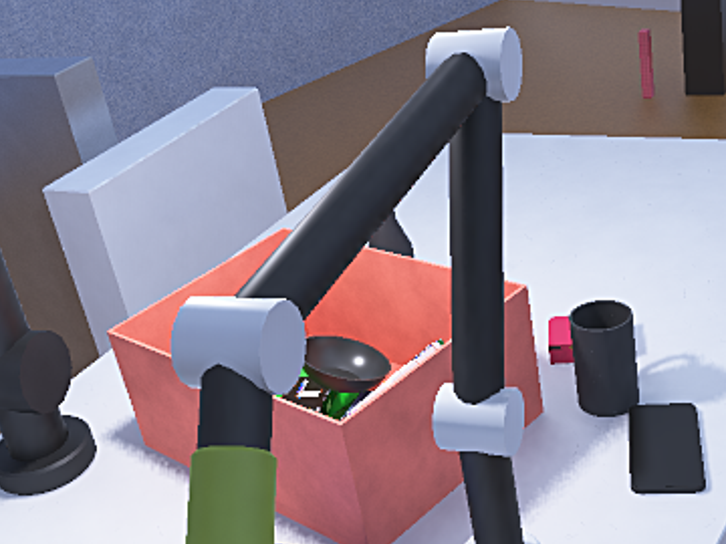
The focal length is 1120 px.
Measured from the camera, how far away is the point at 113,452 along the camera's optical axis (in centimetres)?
140.6

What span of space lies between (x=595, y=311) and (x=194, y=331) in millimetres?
715

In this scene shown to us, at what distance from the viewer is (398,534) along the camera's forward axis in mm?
1164

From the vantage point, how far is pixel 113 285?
2.386 metres

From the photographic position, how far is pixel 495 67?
36.42 inches

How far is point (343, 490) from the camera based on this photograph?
43.95 inches

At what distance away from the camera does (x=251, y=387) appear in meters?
0.678

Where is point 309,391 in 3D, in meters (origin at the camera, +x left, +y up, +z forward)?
(0.066, -0.148, 1.371)

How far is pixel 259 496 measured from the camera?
656 millimetres

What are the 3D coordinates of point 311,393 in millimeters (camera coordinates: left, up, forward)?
(63, -149, 1365)

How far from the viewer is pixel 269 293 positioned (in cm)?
71.3

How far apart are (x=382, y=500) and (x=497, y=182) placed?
14.41 inches

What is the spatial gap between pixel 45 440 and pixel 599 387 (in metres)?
0.667

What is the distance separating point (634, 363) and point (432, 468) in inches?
10.55

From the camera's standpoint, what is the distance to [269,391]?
686 mm

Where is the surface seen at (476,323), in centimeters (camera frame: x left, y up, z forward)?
(-9.7, -4.4, 96.7)
